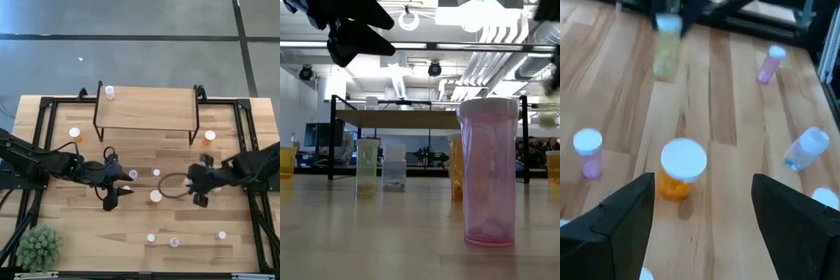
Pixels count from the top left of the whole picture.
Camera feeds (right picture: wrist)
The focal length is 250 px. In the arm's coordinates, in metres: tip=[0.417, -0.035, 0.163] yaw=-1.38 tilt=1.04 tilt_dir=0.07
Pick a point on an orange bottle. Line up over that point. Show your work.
Orange bottle: pixel (681, 168)
Spot straight below the gripper: (662, 272)
Gap right in the image ≈ 0.007 m
Gap up in the image ≈ 0.076 m
Image right, in the arm's axes = (cos(yaw), sin(yaw)) = (cos(-1.38), sin(-1.38)) = (0.190, -0.982)
Image up, in the arm's axes = (-sin(yaw), cos(yaw)) = (0.982, 0.190)
Move = gap right × image right + gap up × image up = 0.007 × (0.190, -0.982) + 0.076 × (0.982, 0.190) = (0.076, 0.008) m
Target = tip + move = (0.417, -0.035) + (0.076, 0.008) = (0.493, -0.027) m
Length of the move = √(0.076² + 0.008²) = 0.076 m
Lined up already (within 0.02 m)? 0.076 ≥ 0.02, so no
